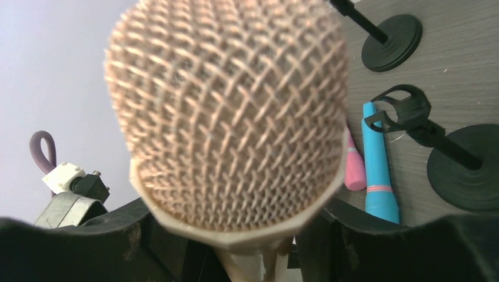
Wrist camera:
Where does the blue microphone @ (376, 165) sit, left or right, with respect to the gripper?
Right.
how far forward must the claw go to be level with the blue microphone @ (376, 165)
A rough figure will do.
About 15 cm.
